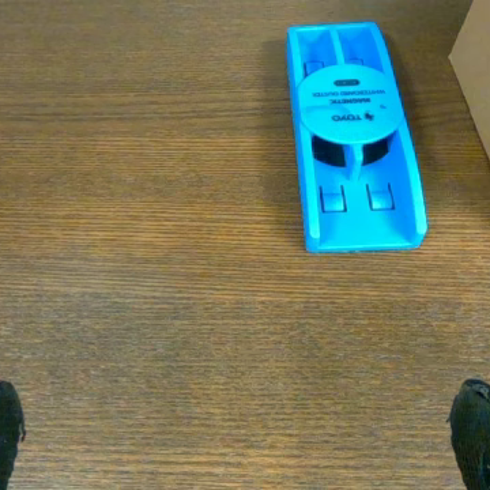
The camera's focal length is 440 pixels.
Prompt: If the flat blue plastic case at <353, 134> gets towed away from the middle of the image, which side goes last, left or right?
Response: left

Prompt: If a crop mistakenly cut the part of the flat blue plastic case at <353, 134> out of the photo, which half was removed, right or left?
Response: right

